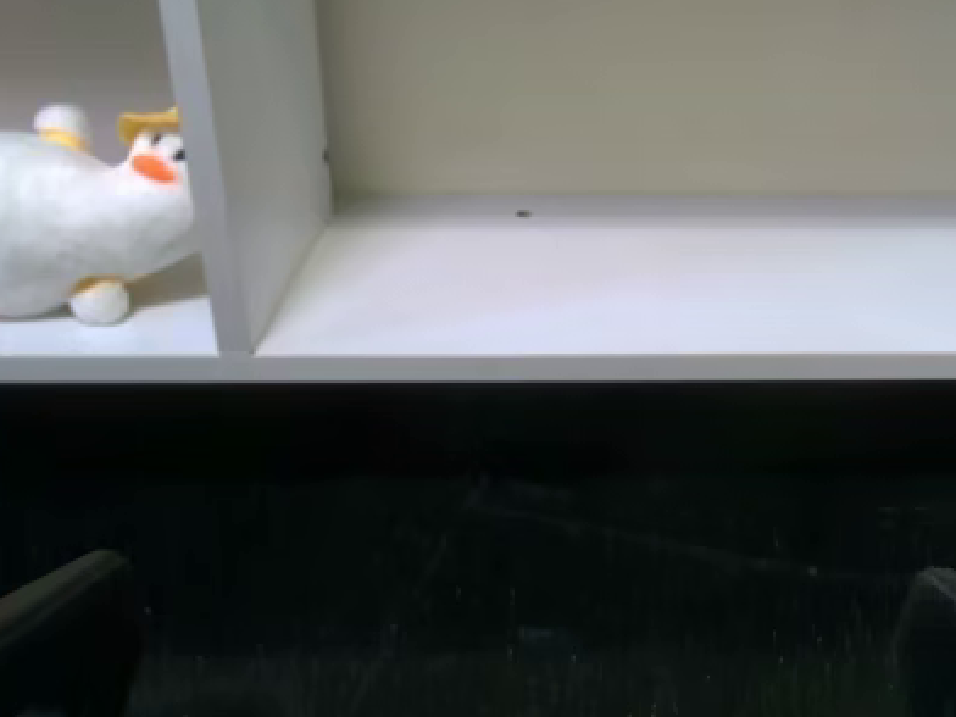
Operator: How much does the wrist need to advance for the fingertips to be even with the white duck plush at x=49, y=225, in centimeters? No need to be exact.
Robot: About 22 cm.
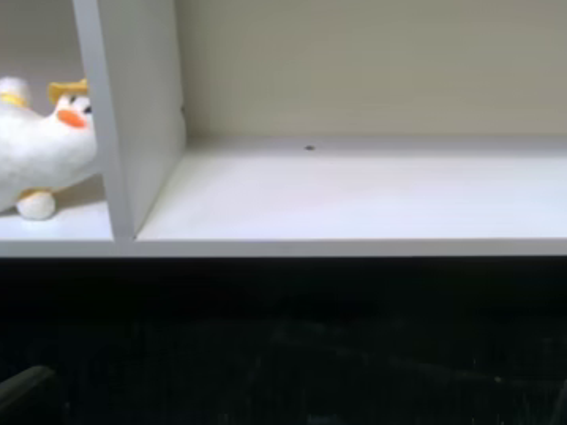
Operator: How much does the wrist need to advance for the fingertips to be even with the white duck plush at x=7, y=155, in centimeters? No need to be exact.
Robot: About 22 cm.
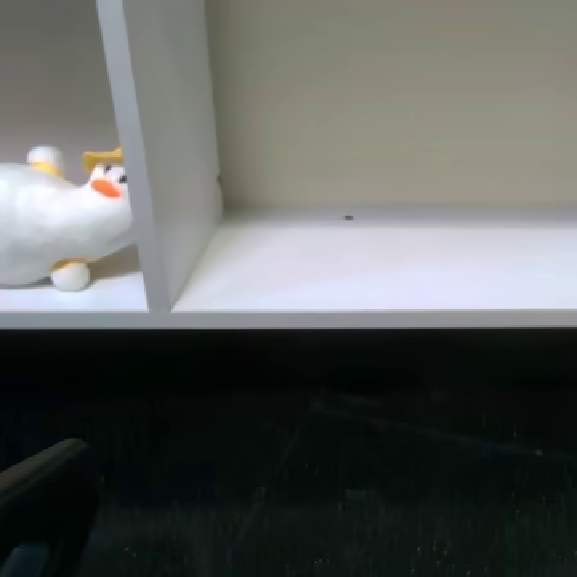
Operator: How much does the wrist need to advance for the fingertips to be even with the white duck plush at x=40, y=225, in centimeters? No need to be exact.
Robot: About 22 cm.
